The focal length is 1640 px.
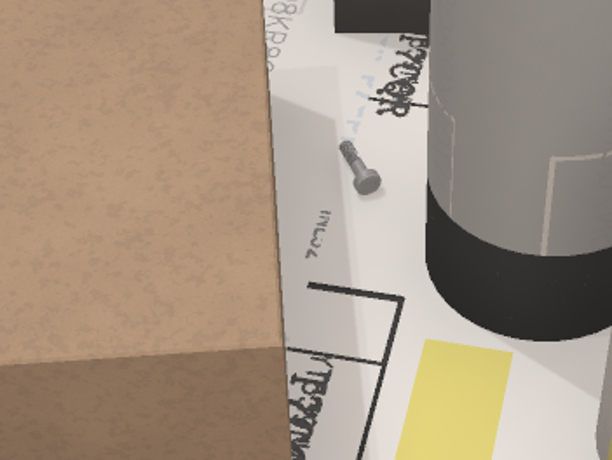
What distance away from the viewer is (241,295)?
415mm

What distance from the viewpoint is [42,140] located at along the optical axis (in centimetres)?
45.8

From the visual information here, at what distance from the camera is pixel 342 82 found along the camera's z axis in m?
0.610

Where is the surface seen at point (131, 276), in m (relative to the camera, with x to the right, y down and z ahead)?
(-0.045, 0.012, 0.421)

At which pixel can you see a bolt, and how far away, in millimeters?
[363,175], 562 millimeters

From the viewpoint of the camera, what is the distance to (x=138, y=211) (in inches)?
17.21

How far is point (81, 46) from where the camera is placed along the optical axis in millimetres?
486

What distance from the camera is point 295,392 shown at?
1.669ft

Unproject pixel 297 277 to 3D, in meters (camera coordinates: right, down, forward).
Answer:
(-0.003, 0.016, 0.542)

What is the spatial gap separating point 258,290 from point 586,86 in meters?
0.107

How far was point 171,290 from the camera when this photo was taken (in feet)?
1.368

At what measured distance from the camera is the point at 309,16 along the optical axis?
0.638 m
